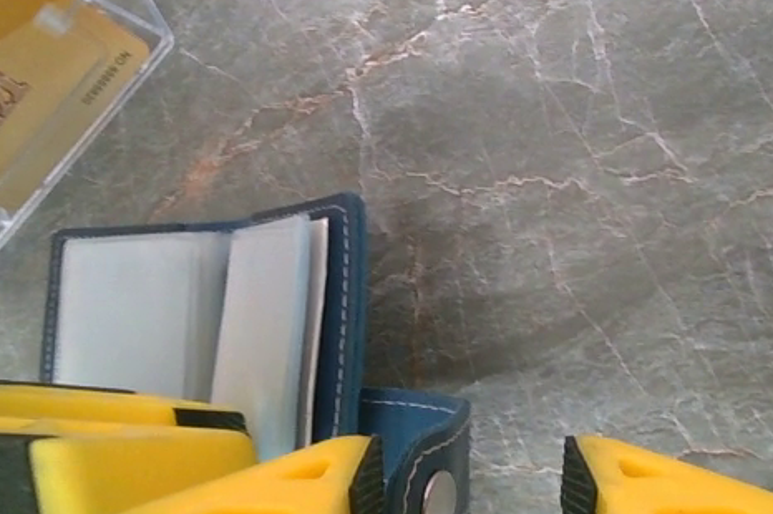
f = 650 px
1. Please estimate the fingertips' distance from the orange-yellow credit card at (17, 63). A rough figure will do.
About 20 centimeters from the orange-yellow credit card at (17, 63).
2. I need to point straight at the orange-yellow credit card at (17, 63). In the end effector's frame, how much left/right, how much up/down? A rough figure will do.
The alignment correction needed for the orange-yellow credit card at (17, 63) in the gripper's frame is 15 centimeters to the left and 3 centimeters up.
